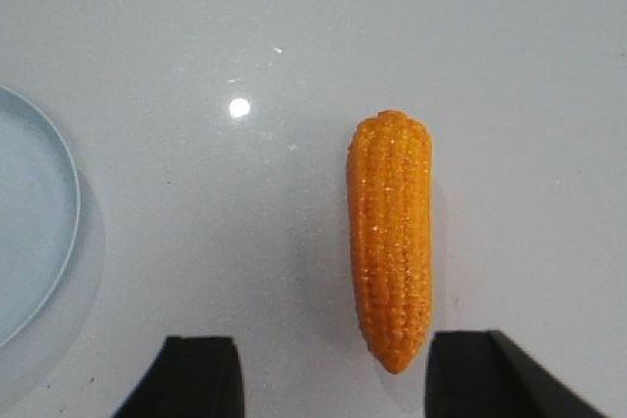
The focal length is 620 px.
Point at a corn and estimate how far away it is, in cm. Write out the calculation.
Pixel: (389, 150)
Edge pixels: (389, 111), (389, 370)
Size in the image = 370 − 111 = 259 px
Physical size ≈ 13.5 cm
Distance from the camera = focal length × physical size / size in the image = 620 × 13.5 / 259 = 32.3 cm
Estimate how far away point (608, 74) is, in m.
0.377
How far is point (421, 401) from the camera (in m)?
0.320
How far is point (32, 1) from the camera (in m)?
0.428
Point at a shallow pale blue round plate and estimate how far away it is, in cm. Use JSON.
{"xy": [0, 188], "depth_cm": 37.9}
